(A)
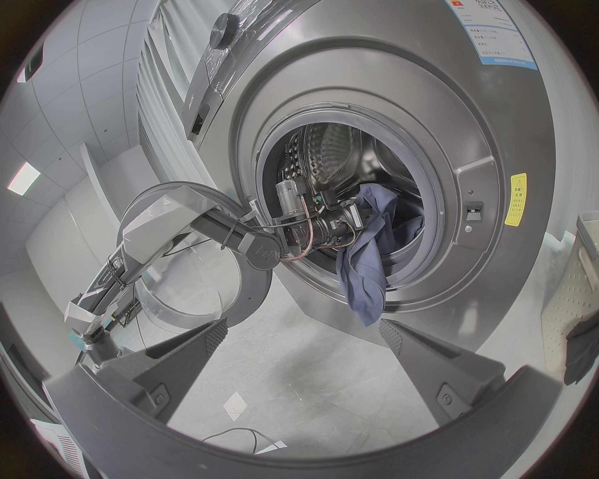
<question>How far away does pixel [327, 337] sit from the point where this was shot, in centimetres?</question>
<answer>About 54.3 centimetres.</answer>
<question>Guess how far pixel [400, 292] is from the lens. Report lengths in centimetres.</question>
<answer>About 25.0 centimetres.</answer>
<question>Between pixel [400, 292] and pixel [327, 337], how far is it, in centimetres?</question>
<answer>About 40.7 centimetres.</answer>
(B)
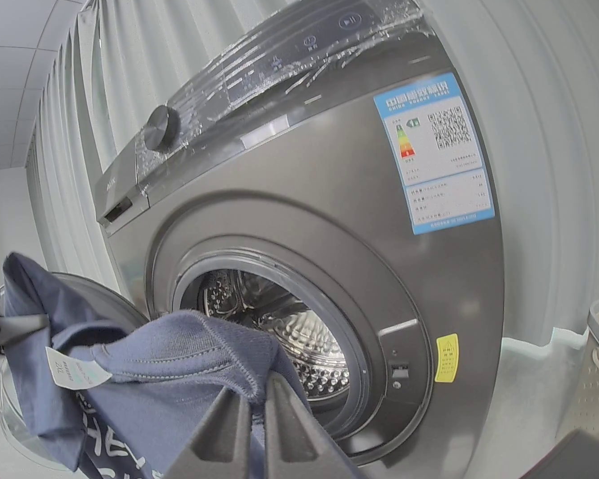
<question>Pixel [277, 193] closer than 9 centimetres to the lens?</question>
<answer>No.</answer>
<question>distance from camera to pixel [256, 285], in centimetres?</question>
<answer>About 64.9 centimetres.</answer>
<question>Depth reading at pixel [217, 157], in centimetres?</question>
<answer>About 22.7 centimetres.</answer>
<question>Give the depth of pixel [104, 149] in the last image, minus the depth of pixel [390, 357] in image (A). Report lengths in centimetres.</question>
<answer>63.1 centimetres.</answer>
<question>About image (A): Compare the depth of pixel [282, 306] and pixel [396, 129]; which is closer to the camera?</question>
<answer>Pixel [396, 129].</answer>
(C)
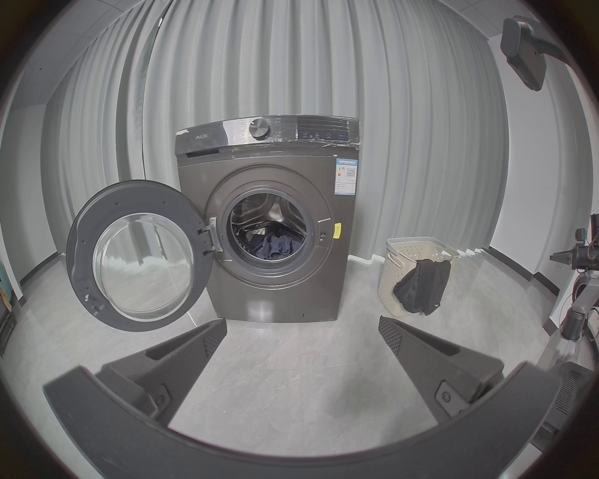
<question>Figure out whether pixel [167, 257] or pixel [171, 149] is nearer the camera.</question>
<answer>Pixel [167, 257].</answer>
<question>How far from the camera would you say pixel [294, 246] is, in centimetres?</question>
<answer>About 79.0 centimetres.</answer>
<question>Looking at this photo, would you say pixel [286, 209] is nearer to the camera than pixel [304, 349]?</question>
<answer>No.</answer>
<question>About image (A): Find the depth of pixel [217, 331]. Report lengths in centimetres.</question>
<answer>About 8.1 centimetres.</answer>
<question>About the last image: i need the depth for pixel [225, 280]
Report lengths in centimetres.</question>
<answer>About 61.4 centimetres.</answer>
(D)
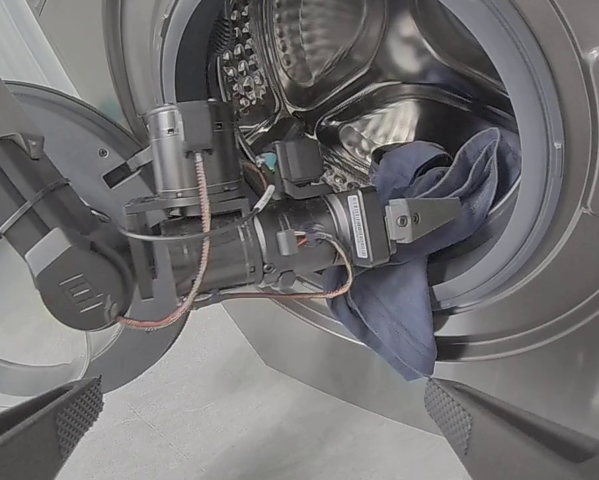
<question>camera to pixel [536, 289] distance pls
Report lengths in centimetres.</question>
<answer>About 22.1 centimetres.</answer>
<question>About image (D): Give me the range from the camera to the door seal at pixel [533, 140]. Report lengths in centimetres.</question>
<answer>About 15.7 centimetres.</answer>
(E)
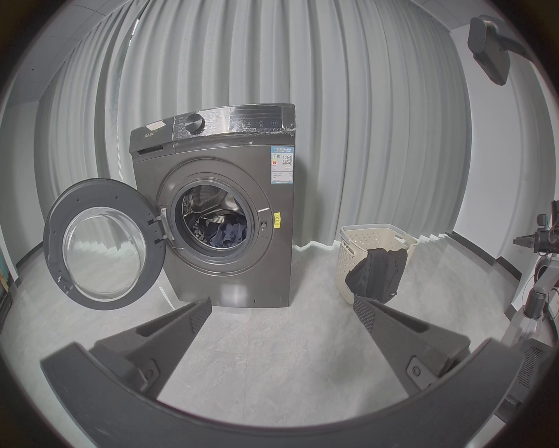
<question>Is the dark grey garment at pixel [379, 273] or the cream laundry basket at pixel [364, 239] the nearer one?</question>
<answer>The dark grey garment.</answer>
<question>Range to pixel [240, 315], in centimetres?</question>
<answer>About 65.9 centimetres.</answer>
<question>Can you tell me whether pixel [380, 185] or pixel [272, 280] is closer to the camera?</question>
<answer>Pixel [272, 280].</answer>
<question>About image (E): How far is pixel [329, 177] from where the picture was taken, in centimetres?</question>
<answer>About 102.8 centimetres.</answer>
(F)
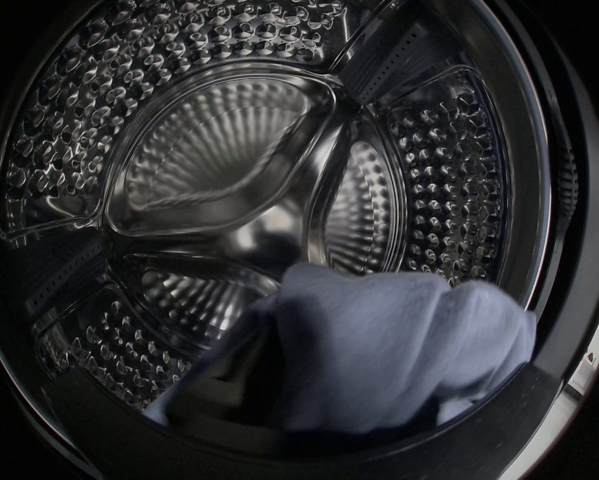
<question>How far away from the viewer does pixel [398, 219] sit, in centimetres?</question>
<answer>About 27.5 centimetres.</answer>
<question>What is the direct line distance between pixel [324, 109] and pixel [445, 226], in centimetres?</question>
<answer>About 25.0 centimetres.</answer>
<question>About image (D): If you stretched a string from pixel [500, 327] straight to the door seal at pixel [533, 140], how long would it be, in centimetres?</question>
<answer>About 16.8 centimetres.</answer>
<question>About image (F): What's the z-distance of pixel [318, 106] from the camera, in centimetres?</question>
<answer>About 19.1 centimetres.</answer>
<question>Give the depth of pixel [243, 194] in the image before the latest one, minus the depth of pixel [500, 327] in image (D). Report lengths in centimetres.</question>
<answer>20.6 centimetres.</answer>
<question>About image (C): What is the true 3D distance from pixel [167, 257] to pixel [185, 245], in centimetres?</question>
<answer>About 6.4 centimetres.</answer>
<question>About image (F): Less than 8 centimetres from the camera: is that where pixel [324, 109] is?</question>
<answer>No.</answer>
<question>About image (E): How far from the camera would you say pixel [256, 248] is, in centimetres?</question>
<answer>About 54.6 centimetres.</answer>
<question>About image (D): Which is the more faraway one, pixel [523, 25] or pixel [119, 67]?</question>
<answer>Pixel [119, 67].</answer>
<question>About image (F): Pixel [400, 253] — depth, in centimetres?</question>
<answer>About 27.6 centimetres.</answer>
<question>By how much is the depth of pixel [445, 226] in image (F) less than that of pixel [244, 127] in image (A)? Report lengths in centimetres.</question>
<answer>4.1 centimetres.</answer>
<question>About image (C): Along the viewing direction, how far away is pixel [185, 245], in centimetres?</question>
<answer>About 43.5 centimetres.</answer>
